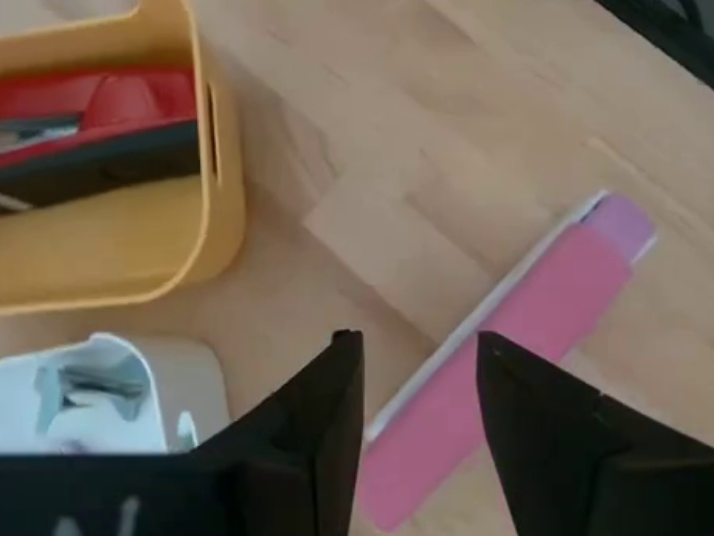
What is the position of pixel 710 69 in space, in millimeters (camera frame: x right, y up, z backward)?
(185, 104, -254)

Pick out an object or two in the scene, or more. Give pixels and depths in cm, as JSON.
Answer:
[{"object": "red stapler", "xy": [48, 126], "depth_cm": 26.2}]

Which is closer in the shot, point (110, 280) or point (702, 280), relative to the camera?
point (702, 280)

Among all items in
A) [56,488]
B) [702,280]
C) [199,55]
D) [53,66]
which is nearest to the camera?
[56,488]

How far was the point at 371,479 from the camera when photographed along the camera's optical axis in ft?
0.621

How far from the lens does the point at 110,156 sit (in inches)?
9.72

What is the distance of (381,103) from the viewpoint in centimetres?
27.6

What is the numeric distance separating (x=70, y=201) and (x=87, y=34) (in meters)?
0.092

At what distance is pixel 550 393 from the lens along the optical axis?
74 millimetres

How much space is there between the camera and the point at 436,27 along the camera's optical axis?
274mm

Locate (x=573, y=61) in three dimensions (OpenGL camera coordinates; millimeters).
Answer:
(116, 111, -263)

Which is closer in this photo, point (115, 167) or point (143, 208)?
point (115, 167)

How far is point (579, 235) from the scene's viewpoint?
212 mm

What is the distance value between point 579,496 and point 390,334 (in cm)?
20.6

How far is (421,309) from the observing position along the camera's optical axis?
0.267 m

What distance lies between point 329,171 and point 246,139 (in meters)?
0.052

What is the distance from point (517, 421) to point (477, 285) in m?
0.186

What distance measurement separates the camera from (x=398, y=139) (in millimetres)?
274
